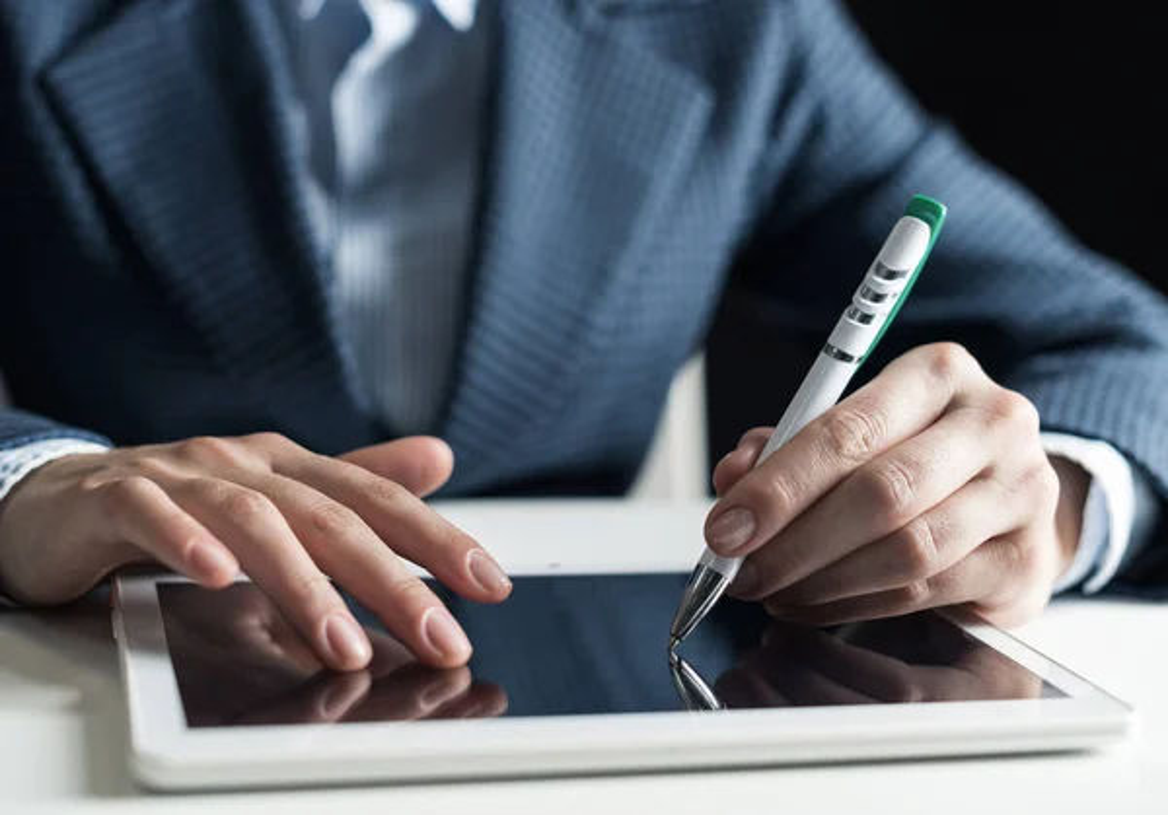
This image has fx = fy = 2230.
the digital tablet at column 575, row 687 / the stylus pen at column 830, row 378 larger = the digital tablet
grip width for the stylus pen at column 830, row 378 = 1 centimeter
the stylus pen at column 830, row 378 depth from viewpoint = 59 centimeters
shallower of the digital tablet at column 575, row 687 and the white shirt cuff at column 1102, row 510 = the digital tablet
